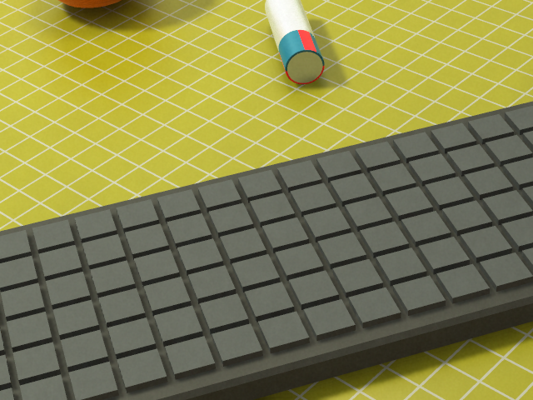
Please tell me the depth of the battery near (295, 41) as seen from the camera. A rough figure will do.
65 cm
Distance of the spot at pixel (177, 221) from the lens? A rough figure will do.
54 cm
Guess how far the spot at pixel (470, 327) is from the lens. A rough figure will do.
49 cm
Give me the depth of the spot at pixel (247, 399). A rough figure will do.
48 cm
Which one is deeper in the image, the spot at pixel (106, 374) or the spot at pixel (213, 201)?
the spot at pixel (213, 201)
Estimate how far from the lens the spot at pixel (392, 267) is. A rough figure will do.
51 cm
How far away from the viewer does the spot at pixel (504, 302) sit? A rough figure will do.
49 cm
